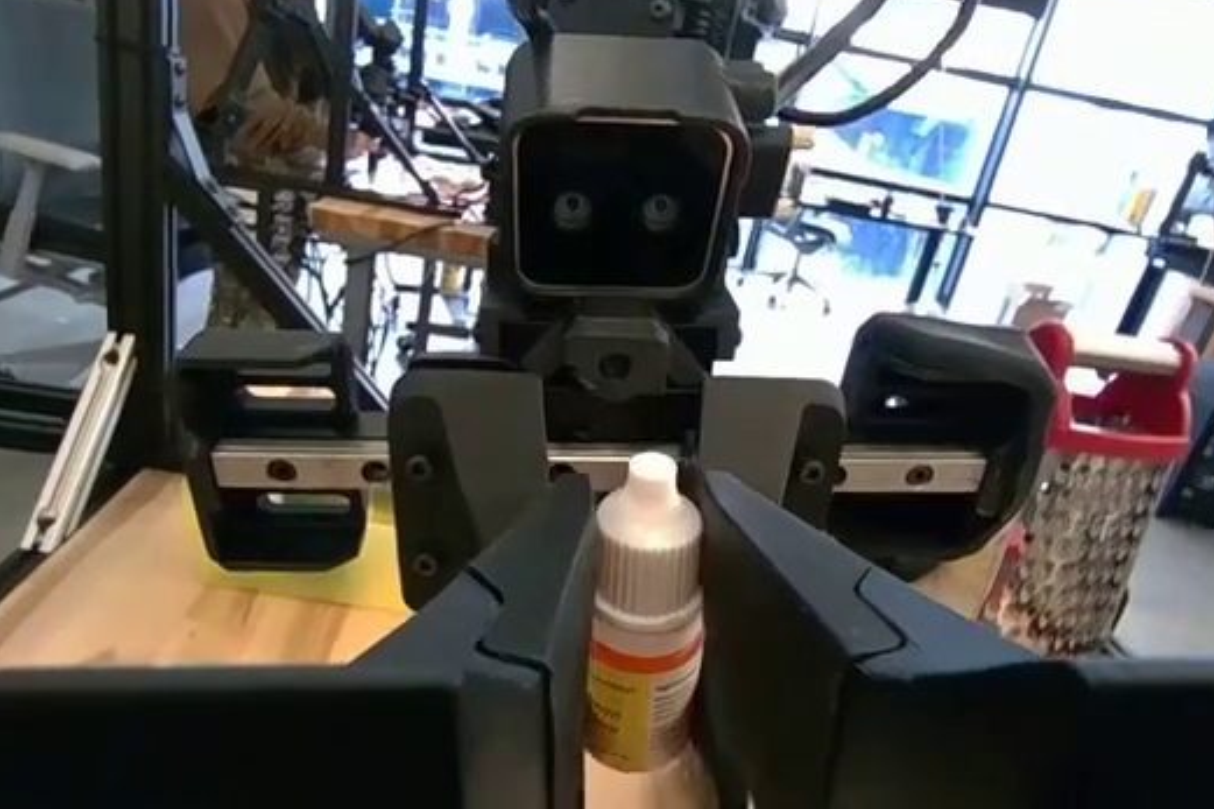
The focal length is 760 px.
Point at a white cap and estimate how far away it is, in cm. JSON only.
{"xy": [646, 516], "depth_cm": 9.6}
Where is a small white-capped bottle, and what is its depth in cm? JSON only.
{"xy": [646, 618], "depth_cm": 9.9}
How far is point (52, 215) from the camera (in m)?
1.90
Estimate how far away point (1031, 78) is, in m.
3.87
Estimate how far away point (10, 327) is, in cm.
252.5
